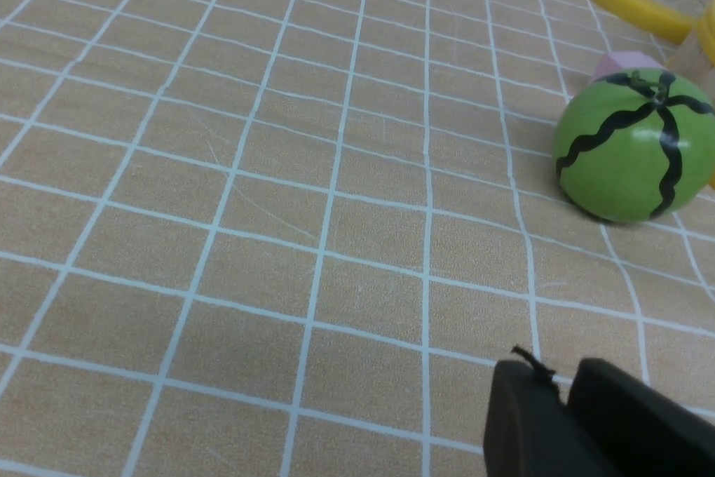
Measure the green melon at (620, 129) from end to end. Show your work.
Physical size ≈ 7.3 cm
Edge pixels: (583, 90), (689, 201)
Size in the image = √((689 − 583)² + (201 − 90)²) = 153 px
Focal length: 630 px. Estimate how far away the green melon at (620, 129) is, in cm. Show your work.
Depth = focal length × physical size / size in the image = 630 × 7.3 / 153 = 30.1 cm
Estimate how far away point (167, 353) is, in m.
0.23
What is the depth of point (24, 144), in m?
0.28
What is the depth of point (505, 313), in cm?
27.4
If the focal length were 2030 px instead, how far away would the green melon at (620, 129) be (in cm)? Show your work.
Depth = focal length × physical size / size in the image = 2030 × 7.3 / 153 = 96.9 cm
